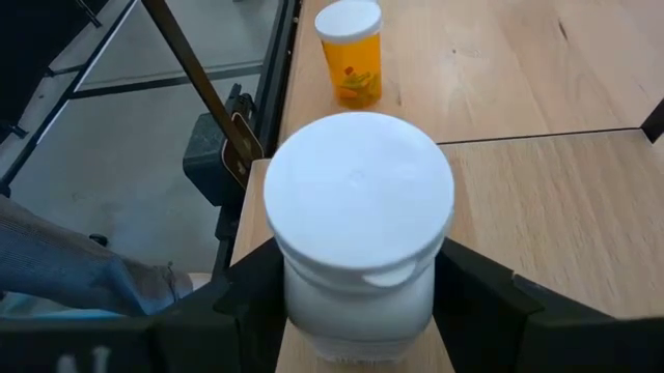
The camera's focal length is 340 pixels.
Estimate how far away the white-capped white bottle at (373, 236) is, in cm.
6.8
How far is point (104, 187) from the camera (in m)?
1.483
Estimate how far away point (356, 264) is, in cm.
6.2
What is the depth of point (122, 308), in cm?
83.0
